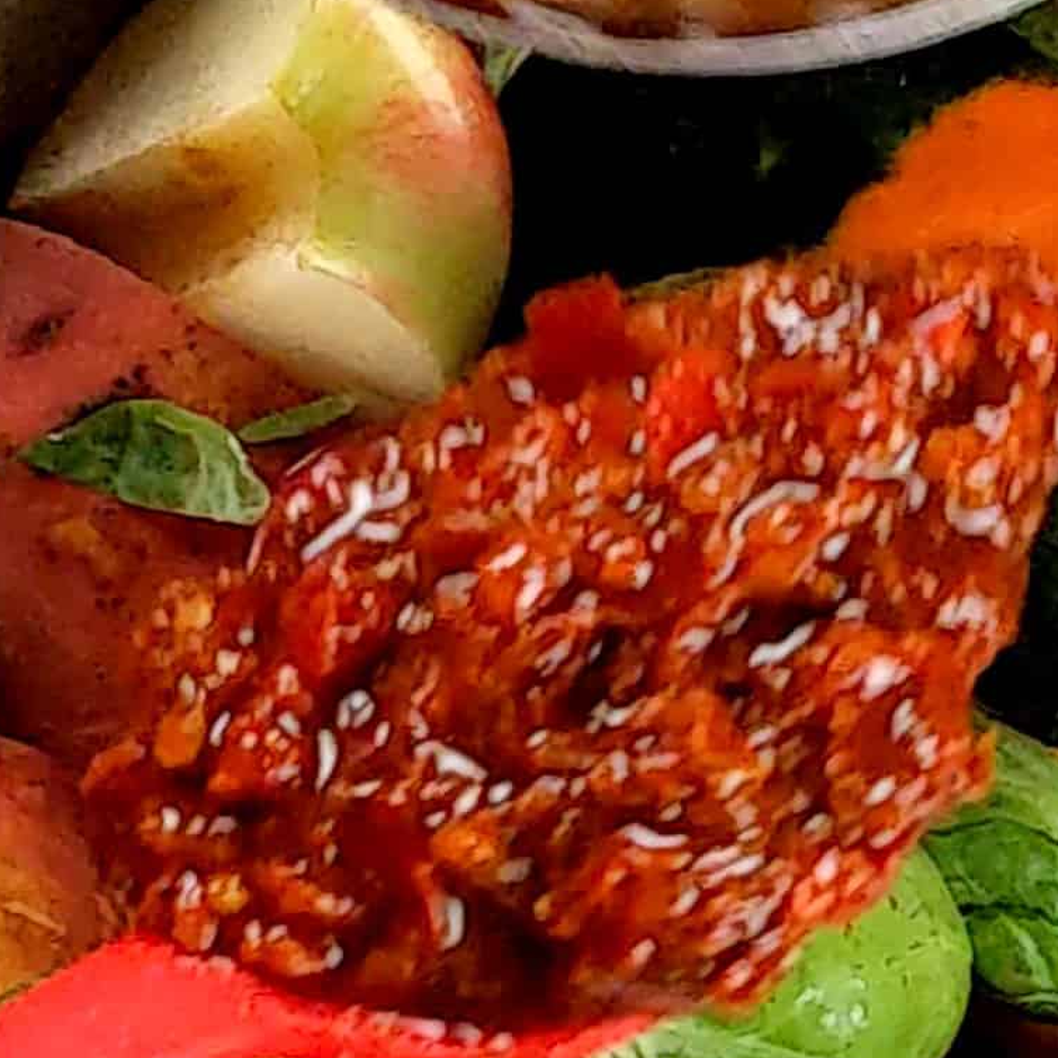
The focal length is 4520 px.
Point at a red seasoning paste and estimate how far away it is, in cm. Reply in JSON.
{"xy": [609, 645], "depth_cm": 34.5}
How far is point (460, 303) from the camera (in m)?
0.40
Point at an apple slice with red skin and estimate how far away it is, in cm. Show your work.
Location: (296, 172)
Opposite edges: (106, 56), (497, 298)
Size in the image = sqrt((497 - 106)^2 + (298 - 56)^2) = 460 px
True size ≈ 4.0 cm
Depth = focal length * true size / size in the image = 4520 * 4.0 / 460 = 39.3 cm
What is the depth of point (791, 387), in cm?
35.0
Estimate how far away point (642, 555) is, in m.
0.34
